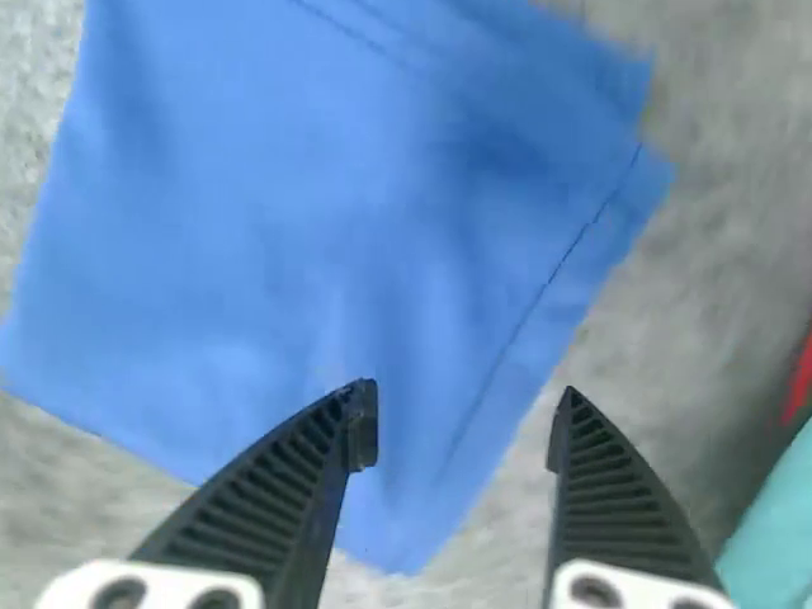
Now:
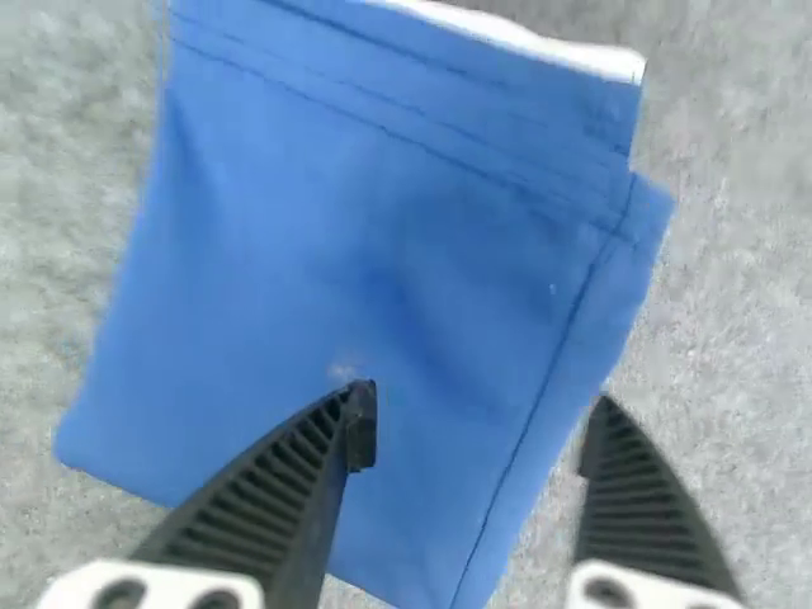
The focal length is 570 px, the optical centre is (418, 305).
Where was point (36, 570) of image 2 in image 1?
out of view
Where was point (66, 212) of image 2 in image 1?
[621, 359]
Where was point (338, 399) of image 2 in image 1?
on the gripper
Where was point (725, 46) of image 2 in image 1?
out of view
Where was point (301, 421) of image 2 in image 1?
on the gripper
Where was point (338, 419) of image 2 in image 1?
on the gripper
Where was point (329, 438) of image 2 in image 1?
on the gripper
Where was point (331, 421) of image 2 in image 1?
on the gripper
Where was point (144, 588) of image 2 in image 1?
on the gripper
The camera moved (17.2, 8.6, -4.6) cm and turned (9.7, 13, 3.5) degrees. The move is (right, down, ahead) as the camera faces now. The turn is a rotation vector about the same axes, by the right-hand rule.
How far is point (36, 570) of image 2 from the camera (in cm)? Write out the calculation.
In image 1: out of view, so can't triangulate
Depth ≈ 25.7 cm
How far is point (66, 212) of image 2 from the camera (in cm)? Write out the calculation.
In image 1: (621, 359)
Lens distortion: small
Corrected for the turn = (621, 359) rotated by (-9.7, -13, -3.5) degrees = (493, 445)
Shift in x = 493 - 66 = 427 px
Pixels from centre = 493 - 418 = 75 px
Depth = (focal length · move right - pixels from centre · move ahead) / shift = (570 · 17.2 - 75 · (-4.6)) / 427 = (9804 - (-345)) / 427 = 10149 / 427 = 23.8 cm
